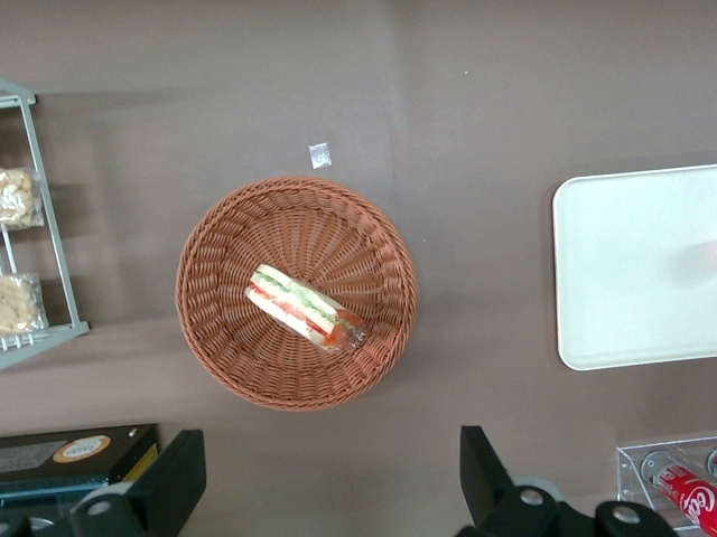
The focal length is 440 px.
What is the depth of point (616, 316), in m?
0.597
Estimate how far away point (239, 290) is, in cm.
57.4
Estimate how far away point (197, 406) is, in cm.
60.7
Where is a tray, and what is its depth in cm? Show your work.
Position in the image: (640, 269)
Edges: (633, 172), (641, 363)
Size in pixels = √((641 - 633)² + (363 - 172)²) = 191 px
Actual size ≈ 26.5 cm
Depth = focal length · actual size / size in pixels = 440 · 26.5 / 191 = 61.0 cm
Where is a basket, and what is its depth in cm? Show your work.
Position in the image: (224, 347)
Edges: (176, 293), (416, 293)
Size in pixels = 416 - 176 = 240 px
Actual size ≈ 29.4 cm
Depth = focal length · actual size / size in pixels = 440 · 29.4 / 240 = 53.9 cm
